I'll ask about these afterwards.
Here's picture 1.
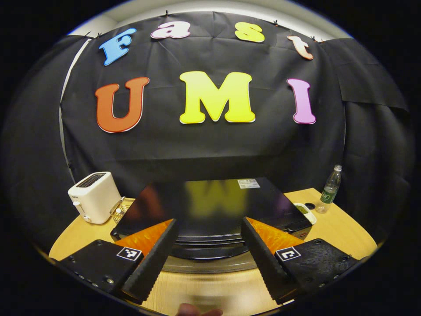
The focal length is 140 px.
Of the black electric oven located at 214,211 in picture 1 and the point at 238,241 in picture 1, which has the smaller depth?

The point at 238,241 in picture 1

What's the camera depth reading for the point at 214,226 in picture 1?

Approximately 6.8 inches

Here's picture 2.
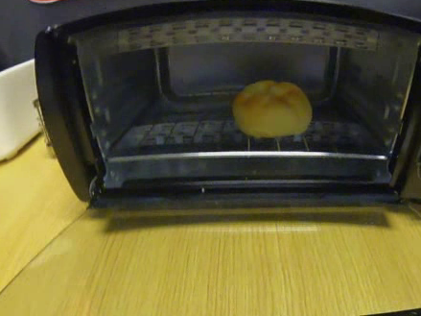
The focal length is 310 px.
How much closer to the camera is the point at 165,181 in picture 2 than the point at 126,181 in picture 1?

12.9 inches

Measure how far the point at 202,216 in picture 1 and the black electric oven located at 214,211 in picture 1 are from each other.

Approximately 1.0 inches

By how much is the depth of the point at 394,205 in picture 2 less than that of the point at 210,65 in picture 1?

10.9 inches

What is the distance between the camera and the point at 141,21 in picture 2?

Approximately 6.6 inches

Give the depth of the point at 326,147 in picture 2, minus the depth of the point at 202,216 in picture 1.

1.5 inches

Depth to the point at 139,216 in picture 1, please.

Approximately 7.3 inches

